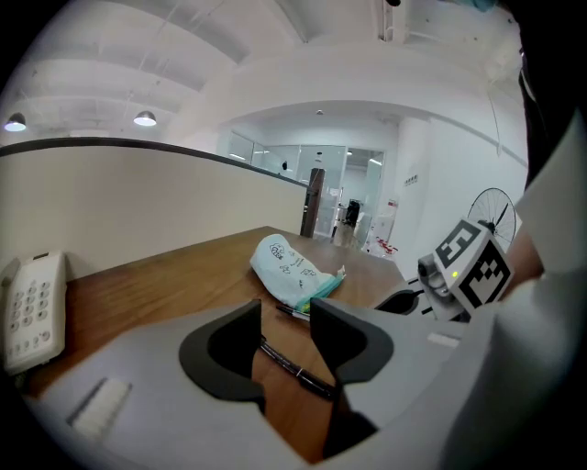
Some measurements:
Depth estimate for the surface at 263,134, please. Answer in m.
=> 3.80 metres.
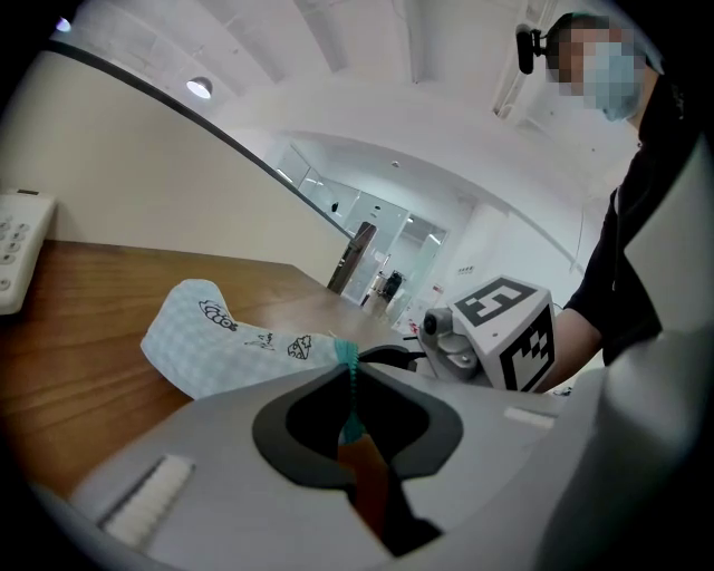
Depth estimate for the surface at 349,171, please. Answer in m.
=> 3.75 metres.
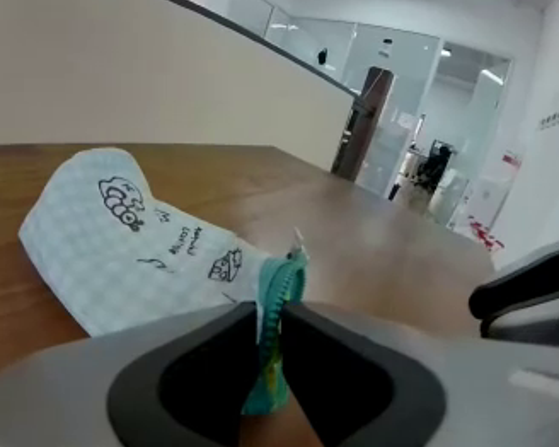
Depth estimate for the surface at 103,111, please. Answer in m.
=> 0.33 metres.
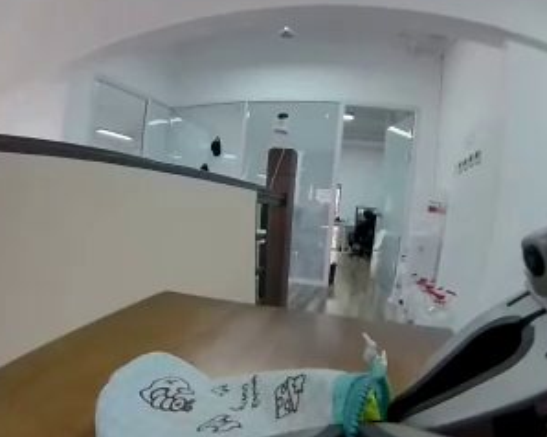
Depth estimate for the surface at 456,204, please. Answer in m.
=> 2.08 metres.
